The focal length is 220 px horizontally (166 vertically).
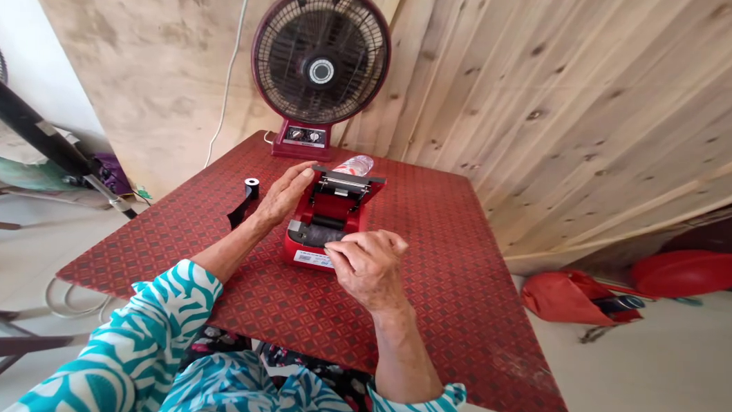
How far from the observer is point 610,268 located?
82.19 inches

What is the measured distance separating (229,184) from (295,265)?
11.84 inches

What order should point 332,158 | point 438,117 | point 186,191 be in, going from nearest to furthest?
point 186,191, point 332,158, point 438,117

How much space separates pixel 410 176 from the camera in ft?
2.450

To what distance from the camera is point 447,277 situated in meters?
0.463

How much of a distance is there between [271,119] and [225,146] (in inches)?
9.35

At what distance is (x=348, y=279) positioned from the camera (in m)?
0.254

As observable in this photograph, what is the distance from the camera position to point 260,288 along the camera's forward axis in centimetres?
29.8

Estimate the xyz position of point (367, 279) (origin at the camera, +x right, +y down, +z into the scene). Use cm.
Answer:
(0.0, 10.5, 24.2)

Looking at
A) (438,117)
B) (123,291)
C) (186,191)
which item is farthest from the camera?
(438,117)

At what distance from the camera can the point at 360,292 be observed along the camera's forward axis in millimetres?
247

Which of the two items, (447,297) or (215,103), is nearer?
(447,297)

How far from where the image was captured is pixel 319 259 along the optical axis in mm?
317

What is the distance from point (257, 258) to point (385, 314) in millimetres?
222

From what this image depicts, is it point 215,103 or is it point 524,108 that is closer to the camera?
point 215,103

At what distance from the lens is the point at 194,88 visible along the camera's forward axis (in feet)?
2.273

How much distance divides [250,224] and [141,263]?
0.662 ft

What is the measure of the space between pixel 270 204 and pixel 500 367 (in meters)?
0.448

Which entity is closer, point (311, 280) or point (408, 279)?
point (311, 280)

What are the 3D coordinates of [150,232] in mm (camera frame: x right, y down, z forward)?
(-371, 58, 296)

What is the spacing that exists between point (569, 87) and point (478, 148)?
0.871ft

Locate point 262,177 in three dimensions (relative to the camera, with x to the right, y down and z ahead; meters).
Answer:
(-0.257, -0.098, 0.517)

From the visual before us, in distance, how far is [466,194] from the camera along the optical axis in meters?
0.761
